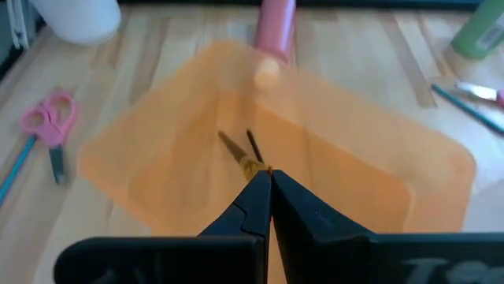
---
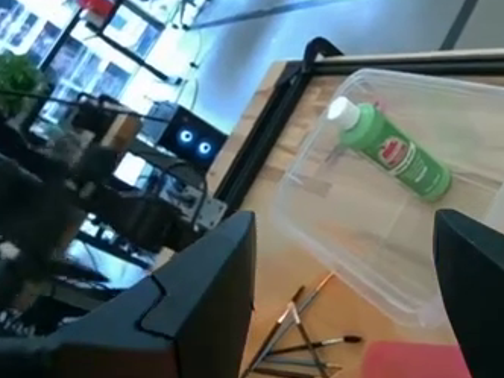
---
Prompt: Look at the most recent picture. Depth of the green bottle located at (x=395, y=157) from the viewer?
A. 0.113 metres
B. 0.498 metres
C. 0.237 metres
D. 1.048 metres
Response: B.

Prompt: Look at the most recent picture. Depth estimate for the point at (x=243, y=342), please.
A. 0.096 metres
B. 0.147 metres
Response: A.

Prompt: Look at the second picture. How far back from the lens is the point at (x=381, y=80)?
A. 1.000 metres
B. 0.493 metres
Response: B.

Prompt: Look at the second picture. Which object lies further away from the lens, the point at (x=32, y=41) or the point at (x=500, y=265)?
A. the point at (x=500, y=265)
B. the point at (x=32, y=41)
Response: B.

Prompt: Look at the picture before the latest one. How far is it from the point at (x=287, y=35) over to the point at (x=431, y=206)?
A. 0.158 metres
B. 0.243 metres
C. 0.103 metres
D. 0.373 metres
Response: B.

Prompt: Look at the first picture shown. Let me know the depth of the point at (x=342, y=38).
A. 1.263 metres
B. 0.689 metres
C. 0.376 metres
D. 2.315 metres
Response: C.

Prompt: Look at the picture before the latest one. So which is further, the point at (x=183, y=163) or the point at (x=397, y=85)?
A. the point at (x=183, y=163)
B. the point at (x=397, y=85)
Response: B.

